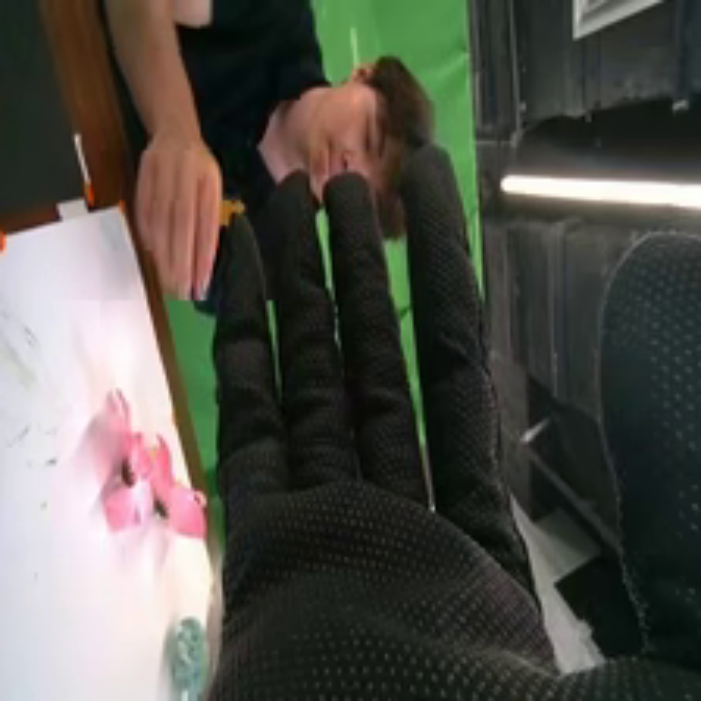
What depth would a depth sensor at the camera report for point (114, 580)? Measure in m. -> Its depth is about 0.274 m.
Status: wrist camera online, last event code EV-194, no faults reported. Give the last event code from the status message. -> EV-194
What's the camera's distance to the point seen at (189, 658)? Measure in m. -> Looks like 0.339 m.
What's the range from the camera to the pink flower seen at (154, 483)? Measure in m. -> Maybe 0.331 m.
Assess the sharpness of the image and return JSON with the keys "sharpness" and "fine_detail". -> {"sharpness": "soft", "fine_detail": "limited"}
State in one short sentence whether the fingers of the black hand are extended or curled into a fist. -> The fingers are extended.
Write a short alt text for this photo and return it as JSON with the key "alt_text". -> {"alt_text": "A black textured gripper hand reaches out beside a white surface with pink flowers, with a person and a green backdrop behind it."}
